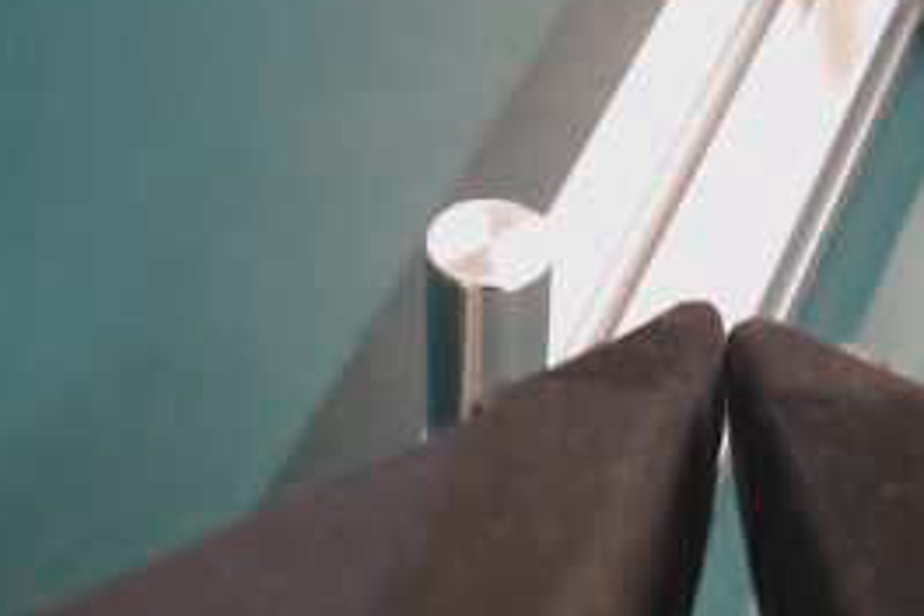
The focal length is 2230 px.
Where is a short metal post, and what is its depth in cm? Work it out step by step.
Location: (484, 243)
Opposite edges: (425, 315), (547, 315)
Apparent size = 547 − 425 = 122 px
Physical size ≈ 1.2 cm
Depth = focal length × physical size / apparent size = 2230 × 1.2 / 122 = 21.9 cm
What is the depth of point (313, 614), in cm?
8.8
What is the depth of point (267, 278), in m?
0.31
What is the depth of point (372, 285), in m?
0.31
